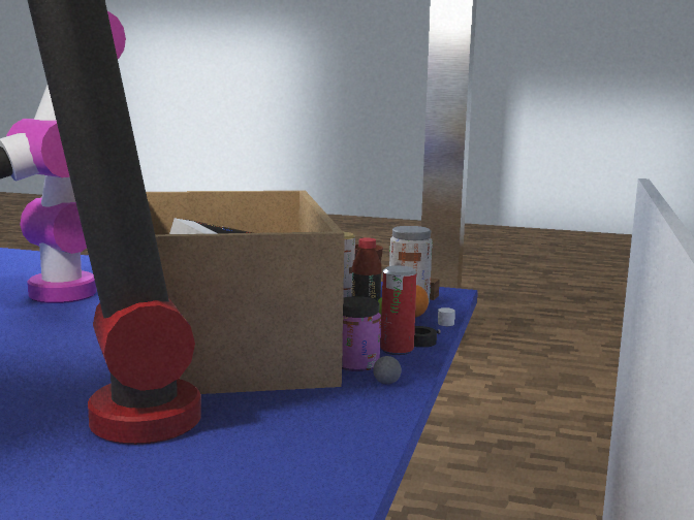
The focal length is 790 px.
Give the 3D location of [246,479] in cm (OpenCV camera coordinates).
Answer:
(-10.9, 23.7, 85.7)

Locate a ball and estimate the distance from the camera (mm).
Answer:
(386, 369), 1107 mm

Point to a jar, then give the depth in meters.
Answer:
[360,333], 1.155 meters

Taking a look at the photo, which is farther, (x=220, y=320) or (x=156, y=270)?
(x=220, y=320)

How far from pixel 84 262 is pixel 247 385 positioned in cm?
86.0

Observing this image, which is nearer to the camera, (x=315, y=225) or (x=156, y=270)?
(x=156, y=270)

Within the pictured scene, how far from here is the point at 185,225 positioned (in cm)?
123.4

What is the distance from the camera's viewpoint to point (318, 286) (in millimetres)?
1076

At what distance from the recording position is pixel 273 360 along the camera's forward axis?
42.85 inches

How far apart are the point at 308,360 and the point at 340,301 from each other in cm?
9.4

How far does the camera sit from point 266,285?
41.82 inches

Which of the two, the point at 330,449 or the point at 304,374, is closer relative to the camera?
the point at 330,449

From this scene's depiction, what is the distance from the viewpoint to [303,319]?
108.3 centimetres

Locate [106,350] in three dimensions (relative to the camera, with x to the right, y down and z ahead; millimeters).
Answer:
(-272, 102, 898)

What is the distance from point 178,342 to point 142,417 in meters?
0.097

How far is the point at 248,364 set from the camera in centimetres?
108.3

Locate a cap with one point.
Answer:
(446,317)

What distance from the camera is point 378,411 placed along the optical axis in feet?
3.404

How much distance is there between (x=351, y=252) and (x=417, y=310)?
174mm

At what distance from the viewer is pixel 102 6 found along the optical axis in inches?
33.47
